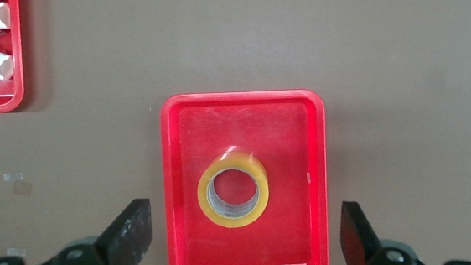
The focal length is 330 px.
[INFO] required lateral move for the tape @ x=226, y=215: Left.
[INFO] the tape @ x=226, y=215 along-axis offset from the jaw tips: 33.7 centimeters.
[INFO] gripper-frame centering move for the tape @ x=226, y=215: Left: 5.6 centimeters, then down: 17.9 centimeters.
